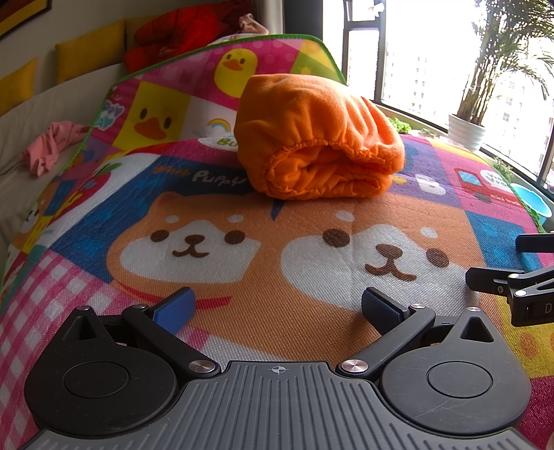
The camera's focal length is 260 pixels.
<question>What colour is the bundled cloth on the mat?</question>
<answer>Orange</answer>
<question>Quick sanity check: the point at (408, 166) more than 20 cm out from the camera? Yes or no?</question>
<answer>Yes.</answer>
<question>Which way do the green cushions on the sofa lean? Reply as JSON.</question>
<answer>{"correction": "The cushions on the sofa are yellow, not green", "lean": "back against the sofa"}</answer>
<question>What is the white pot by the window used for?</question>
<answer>Holding a plant</answer>
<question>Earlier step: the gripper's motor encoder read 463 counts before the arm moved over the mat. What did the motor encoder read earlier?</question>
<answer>463 counts</answer>
